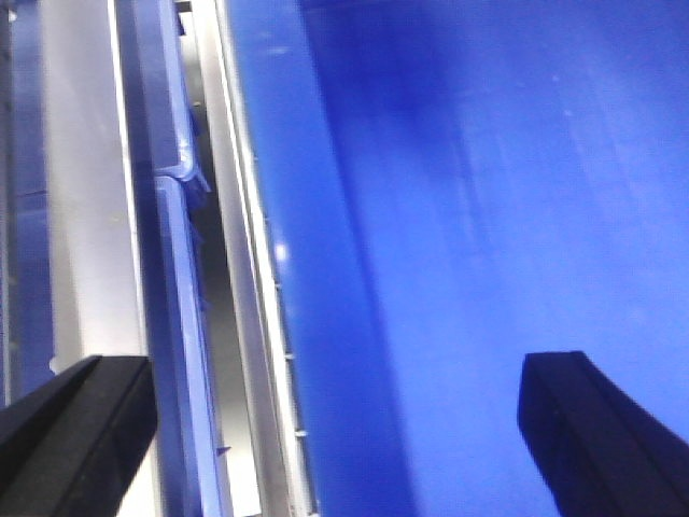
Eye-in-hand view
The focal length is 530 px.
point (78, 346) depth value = 22.3cm
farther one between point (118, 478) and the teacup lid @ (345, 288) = No teacup lid in view
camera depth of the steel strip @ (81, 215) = 24.1cm
